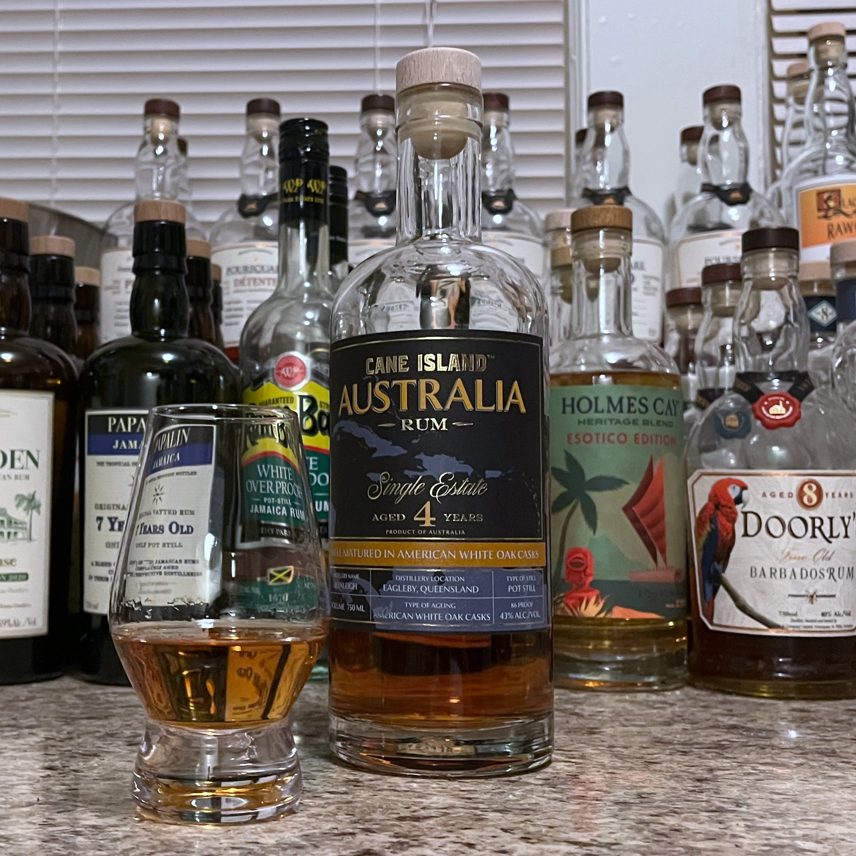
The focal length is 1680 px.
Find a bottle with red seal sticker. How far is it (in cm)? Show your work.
Location: (777, 507)
Endpoints: (767, 230), (781, 696)
Apparent size = sqrt((781 - 767)^2 + (696 - 230)^2) = 466 px
True size: about 23.1 cm
Distance = focal length * true size / apparent size = 1680 * 23.1 / 466 = 83.3 cm
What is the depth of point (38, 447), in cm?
84.3
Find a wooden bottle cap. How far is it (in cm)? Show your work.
Location: (438, 68)
Endpoints: (395, 70), (480, 66)
Apparent size = sqrt((480 - 395)^2 + (70 - 66)^2) = 85 px
True size: about 3.4 cm
Distance = focal length * true size / apparent size = 1680 * 3.4 / 85 = 67.2 cm
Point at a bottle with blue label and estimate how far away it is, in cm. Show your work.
Location: (130, 406)
Endpoints: (83, 673), (177, 203)
Apparent size = sqrt((177 - 83)^2 + (673 - 203)^2) = 479 px
True size: about 24.3 cm
Distance = focal length * true size / apparent size = 1680 * 24.3 / 479 = 85.2 cm
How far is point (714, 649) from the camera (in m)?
0.839
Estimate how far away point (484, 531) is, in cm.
65.5
